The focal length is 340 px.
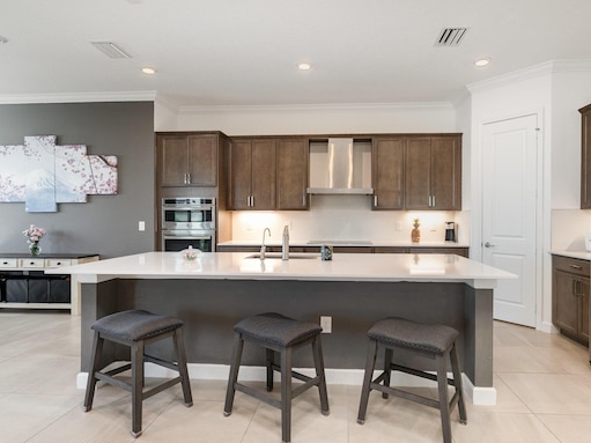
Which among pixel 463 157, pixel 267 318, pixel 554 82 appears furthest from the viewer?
pixel 463 157

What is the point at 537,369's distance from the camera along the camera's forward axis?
2.57 metres

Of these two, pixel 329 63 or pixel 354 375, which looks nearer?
pixel 354 375

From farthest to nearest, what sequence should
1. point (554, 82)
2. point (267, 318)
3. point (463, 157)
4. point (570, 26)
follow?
point (463, 157), point (554, 82), point (570, 26), point (267, 318)

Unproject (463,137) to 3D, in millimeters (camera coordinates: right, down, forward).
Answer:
(2287, -1148, 4384)

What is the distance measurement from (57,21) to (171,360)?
117 inches

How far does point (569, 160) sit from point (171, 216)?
482cm

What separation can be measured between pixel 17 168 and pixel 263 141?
11.0 feet

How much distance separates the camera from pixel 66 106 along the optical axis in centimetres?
489

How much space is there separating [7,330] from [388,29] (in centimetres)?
499

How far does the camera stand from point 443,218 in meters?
4.72

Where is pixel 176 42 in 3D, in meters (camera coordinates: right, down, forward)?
(-1.11, -1.69, 3.30)

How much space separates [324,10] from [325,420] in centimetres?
295

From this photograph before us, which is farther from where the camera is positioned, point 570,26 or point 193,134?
point 193,134

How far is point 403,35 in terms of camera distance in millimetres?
2954

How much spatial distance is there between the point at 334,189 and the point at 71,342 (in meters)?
3.36

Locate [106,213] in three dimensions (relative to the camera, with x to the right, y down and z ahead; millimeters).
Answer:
(-2536, -109, 4823)

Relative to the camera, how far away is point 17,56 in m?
3.73

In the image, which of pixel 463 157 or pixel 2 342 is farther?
pixel 463 157

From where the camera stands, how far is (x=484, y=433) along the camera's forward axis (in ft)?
5.94

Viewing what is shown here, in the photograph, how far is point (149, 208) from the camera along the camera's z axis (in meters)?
4.72

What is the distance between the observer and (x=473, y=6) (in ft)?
8.22

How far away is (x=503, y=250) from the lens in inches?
149
